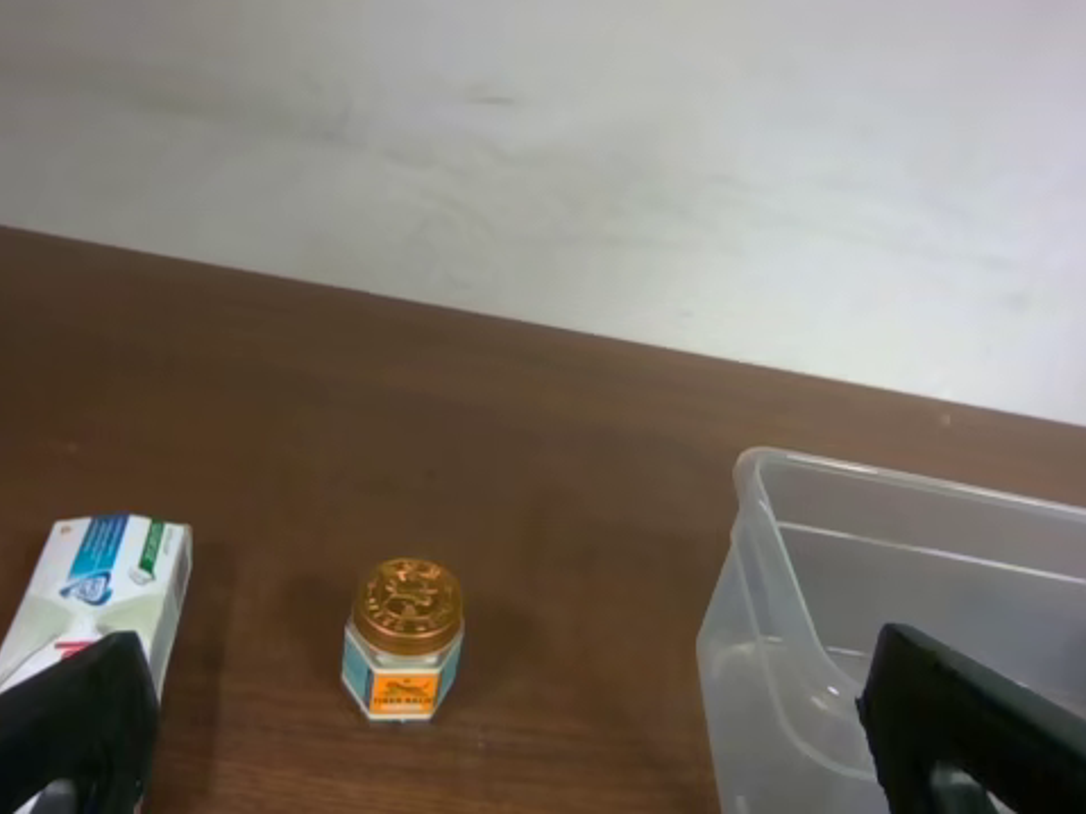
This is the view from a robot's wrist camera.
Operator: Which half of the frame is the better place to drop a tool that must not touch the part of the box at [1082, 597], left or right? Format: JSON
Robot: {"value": "left"}
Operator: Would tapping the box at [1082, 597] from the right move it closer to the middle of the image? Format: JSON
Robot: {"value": "yes"}
